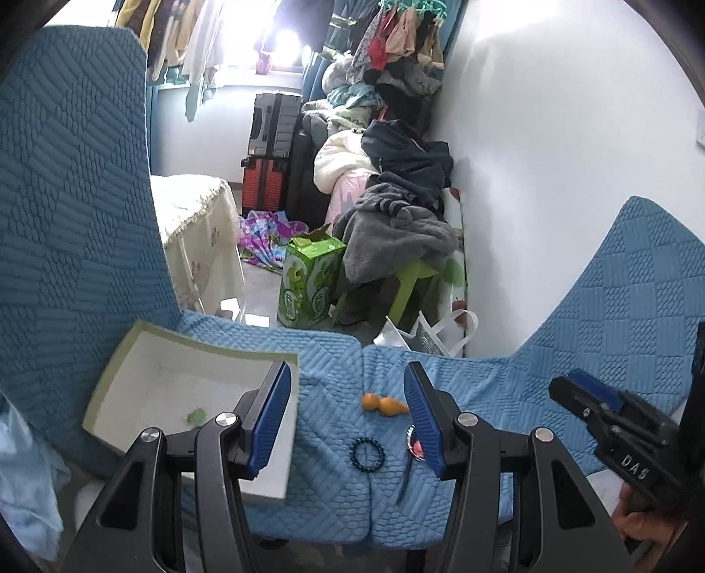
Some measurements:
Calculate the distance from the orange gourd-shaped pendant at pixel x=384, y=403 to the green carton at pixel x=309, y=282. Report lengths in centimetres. About 57.1 cm.
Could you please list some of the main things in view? There are boxes, suitcases, piled and hanging clothes, a blue quilted cover and an orange gourd-shaped object.
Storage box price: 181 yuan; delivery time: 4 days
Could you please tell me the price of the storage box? 181 yuan
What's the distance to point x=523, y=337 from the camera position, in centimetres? About 61.6 cm.
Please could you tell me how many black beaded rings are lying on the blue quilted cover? There is one black beaded ring on the cover.
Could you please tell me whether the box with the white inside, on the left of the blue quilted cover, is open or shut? It is open.
